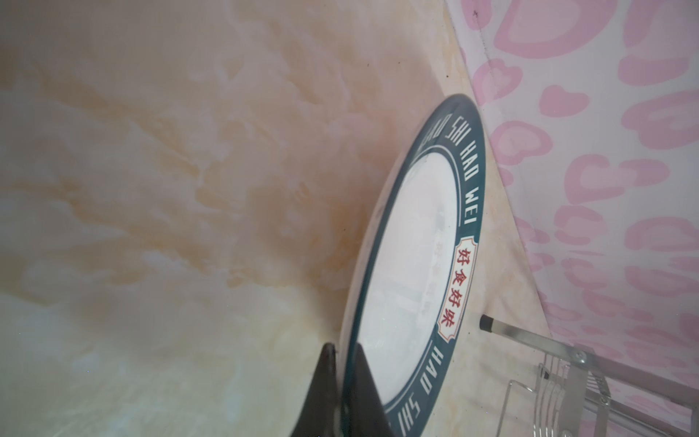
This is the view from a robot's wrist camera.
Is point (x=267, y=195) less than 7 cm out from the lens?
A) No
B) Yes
A
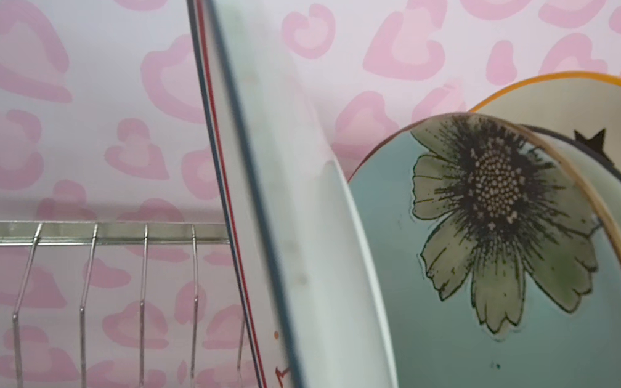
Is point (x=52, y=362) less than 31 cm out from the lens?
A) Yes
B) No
B
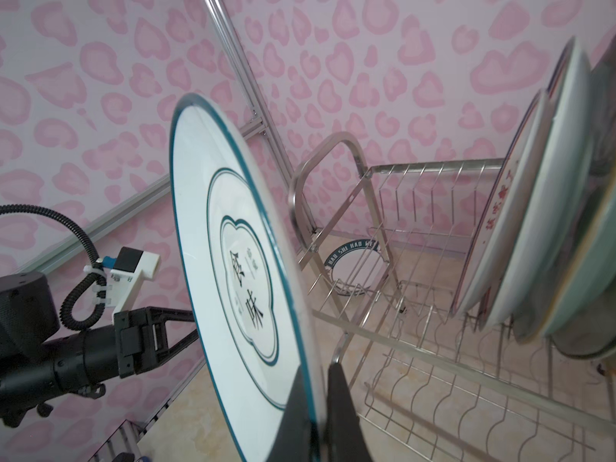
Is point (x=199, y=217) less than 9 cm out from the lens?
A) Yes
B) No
B
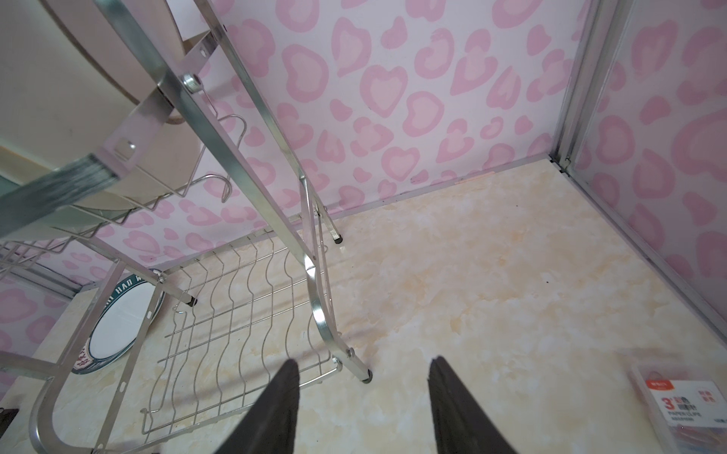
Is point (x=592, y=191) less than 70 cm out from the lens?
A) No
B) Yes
B
